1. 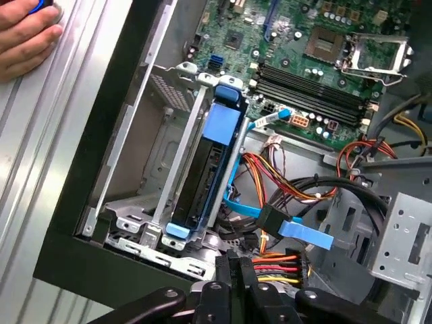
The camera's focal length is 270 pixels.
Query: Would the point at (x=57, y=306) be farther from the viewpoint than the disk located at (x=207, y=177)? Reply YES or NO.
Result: YES.
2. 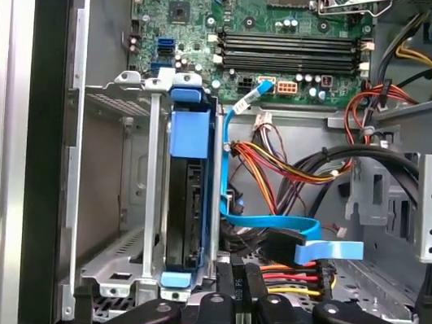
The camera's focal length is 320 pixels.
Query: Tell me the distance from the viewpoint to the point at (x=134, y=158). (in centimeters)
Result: 34.1
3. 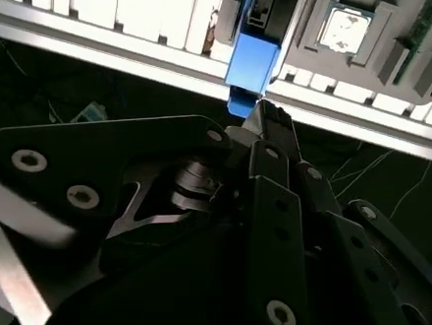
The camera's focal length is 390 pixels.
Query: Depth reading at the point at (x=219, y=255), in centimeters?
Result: 8.3
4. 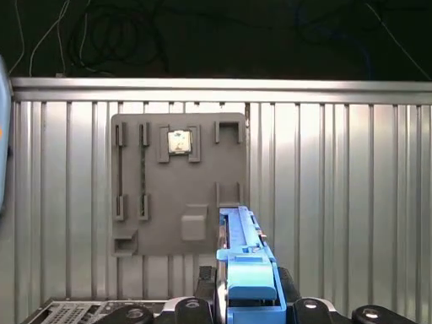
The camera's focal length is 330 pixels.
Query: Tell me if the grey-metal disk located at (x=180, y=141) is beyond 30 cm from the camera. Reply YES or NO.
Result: YES.
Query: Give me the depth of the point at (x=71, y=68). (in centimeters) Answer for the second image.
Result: 17.4
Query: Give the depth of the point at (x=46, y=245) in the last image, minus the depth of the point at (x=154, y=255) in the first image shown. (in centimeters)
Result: 35.0
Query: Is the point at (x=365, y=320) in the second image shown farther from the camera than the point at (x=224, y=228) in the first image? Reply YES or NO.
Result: NO.
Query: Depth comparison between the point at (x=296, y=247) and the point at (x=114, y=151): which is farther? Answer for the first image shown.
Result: point at (x=296, y=247)
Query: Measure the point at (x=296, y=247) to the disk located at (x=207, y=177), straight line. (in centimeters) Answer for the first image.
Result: 20.2
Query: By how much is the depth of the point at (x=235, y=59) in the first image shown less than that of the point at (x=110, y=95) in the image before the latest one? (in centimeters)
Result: 96.4
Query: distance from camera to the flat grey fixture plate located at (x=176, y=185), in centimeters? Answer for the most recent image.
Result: 51.8
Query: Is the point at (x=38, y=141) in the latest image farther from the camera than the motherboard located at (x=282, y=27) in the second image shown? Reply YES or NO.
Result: YES.
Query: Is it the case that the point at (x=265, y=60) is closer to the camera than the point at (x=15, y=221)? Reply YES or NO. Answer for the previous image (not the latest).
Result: NO.
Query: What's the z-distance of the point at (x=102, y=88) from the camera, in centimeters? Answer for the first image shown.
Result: 18.1
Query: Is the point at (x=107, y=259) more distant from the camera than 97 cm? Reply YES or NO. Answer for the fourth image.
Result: NO.
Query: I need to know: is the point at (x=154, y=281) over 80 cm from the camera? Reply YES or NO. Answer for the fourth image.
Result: NO.
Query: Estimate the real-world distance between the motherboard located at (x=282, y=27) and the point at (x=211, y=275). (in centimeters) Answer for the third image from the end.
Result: 24.9
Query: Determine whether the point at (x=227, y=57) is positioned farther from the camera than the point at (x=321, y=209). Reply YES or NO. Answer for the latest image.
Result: YES.
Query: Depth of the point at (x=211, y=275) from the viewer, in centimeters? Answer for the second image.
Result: 19.9
